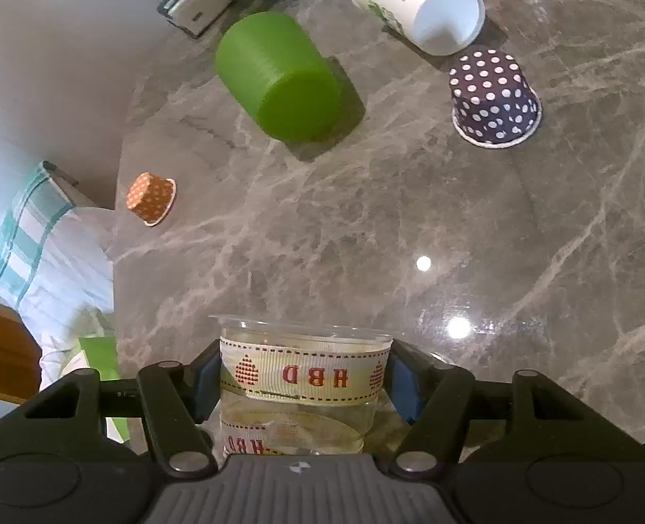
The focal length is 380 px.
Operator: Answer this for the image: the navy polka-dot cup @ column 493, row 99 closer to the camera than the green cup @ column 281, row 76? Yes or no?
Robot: Yes.
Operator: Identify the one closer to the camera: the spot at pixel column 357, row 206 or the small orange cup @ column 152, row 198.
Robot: The spot at pixel column 357, row 206.
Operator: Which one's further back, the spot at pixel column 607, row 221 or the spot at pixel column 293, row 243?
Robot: The spot at pixel column 293, row 243.
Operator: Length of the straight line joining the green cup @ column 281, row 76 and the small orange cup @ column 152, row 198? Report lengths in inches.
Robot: ~6.8 in.
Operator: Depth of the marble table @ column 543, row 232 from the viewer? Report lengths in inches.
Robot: ~5.8 in.
